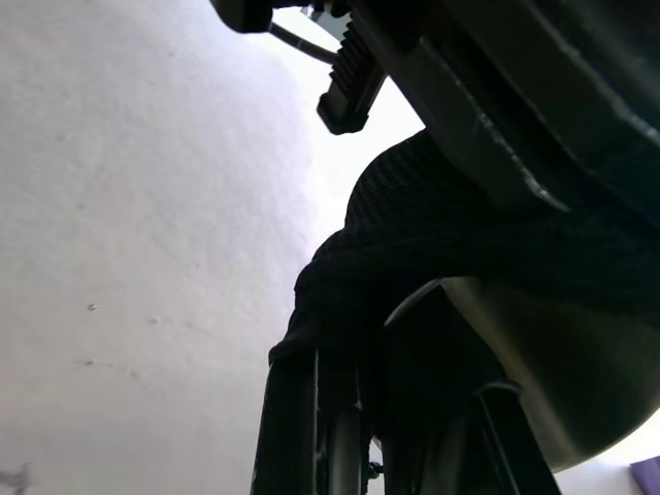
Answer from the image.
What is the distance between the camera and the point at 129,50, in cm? 23.7 centimeters
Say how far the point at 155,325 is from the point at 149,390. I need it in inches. 0.9 inches
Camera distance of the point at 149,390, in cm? 13.1 centimeters
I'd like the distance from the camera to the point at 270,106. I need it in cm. 30.1 centimeters
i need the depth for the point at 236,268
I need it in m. 0.186 meters
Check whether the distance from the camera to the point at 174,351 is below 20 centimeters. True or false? true
